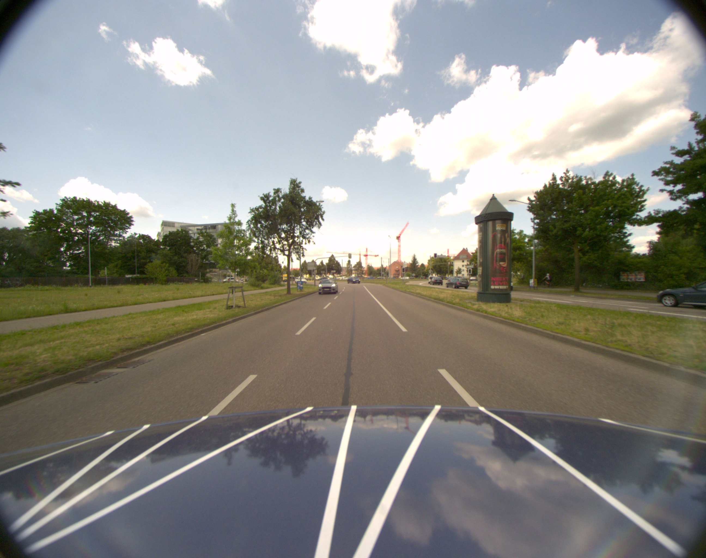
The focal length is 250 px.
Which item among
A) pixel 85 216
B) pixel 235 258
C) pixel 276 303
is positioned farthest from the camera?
pixel 85 216

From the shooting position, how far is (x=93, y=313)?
11.7m

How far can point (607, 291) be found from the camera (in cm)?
2380

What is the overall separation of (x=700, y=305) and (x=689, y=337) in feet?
36.2

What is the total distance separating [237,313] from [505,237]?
13033 mm

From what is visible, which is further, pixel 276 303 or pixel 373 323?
pixel 276 303

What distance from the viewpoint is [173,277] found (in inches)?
2463

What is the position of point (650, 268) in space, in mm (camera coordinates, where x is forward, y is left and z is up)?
(21342, -25531, 1123)

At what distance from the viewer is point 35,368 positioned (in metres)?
4.65

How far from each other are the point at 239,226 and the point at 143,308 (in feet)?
24.3

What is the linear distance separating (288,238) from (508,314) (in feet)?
58.7

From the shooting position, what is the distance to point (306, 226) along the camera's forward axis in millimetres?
24113

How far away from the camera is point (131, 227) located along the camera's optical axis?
6057 cm

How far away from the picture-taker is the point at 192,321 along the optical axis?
9637mm

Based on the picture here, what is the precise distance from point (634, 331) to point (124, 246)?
9539cm

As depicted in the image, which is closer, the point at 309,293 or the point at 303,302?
the point at 303,302

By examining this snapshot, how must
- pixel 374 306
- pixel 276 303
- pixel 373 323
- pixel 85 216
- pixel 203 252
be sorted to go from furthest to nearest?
pixel 203 252 → pixel 85 216 → pixel 276 303 → pixel 374 306 → pixel 373 323

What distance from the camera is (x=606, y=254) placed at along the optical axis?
21.4m

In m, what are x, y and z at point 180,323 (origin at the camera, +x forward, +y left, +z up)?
(9.25, 6.48, -1.56)

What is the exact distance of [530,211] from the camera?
80.0 feet

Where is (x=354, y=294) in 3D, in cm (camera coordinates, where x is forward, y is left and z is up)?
(2329, -2, -124)

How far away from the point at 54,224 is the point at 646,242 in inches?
3543

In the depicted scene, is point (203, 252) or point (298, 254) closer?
point (298, 254)
